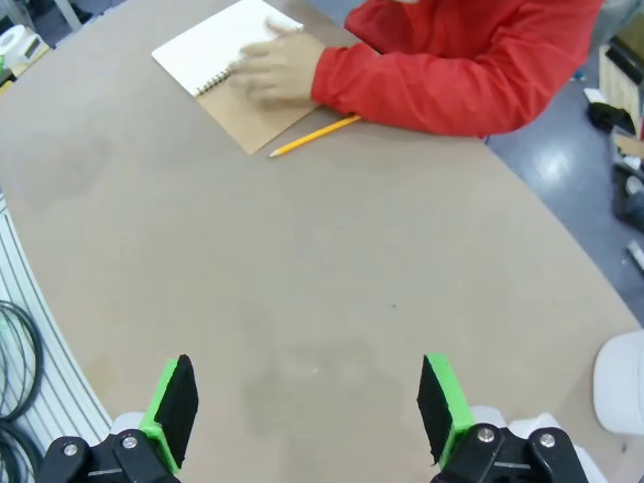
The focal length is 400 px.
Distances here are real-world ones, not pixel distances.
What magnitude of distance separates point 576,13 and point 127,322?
69.4cm

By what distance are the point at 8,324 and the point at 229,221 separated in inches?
19.53

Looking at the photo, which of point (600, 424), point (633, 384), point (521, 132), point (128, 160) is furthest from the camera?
point (521, 132)

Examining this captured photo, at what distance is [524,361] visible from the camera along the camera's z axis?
16.53 inches

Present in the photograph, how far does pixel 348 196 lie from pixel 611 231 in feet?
5.139

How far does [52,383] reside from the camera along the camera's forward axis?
1.745 ft

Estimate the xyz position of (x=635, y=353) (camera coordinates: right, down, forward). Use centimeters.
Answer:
(35.5, 12.3, 33.9)

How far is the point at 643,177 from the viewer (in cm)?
142.8

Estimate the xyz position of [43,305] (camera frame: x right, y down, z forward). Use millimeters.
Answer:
(-482, 107, 570)

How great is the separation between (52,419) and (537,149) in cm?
188.7

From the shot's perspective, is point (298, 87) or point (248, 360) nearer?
point (248, 360)

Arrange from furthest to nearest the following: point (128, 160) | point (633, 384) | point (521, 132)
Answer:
point (521, 132) > point (128, 160) > point (633, 384)

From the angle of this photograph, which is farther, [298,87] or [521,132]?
[521,132]

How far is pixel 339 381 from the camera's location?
41.5cm

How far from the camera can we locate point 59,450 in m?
0.075

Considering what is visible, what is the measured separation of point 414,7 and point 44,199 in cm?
64.1

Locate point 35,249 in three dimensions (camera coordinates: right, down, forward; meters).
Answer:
(-0.402, 0.008, 0.463)

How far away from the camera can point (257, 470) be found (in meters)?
0.381

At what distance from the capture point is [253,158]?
1.655 feet

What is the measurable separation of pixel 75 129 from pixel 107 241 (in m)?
0.217

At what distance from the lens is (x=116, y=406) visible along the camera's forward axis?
400 millimetres

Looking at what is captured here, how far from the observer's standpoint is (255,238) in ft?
1.538

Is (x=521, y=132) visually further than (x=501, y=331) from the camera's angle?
Yes
